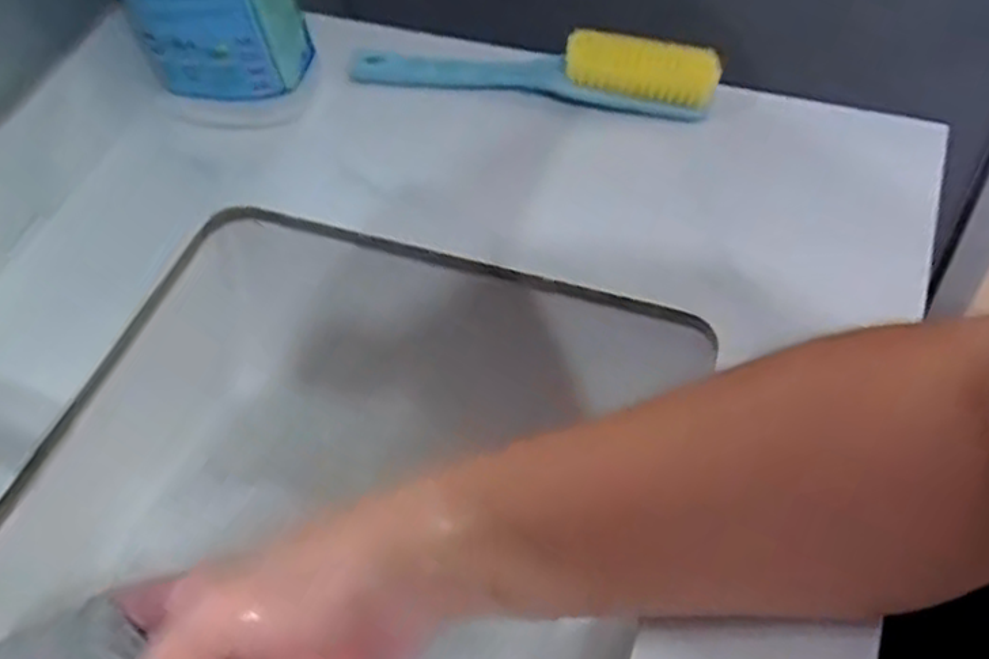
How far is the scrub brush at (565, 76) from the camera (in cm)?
56.1
